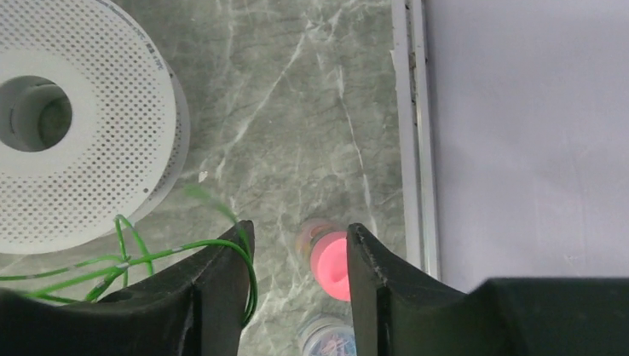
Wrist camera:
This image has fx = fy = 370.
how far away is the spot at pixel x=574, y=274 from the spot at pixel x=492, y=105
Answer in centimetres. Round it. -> about 15cm
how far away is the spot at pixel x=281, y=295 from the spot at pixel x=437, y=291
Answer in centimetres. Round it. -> about 30cm
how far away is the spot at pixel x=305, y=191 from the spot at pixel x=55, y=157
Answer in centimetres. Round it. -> about 20cm
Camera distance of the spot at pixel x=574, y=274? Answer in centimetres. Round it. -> about 25cm
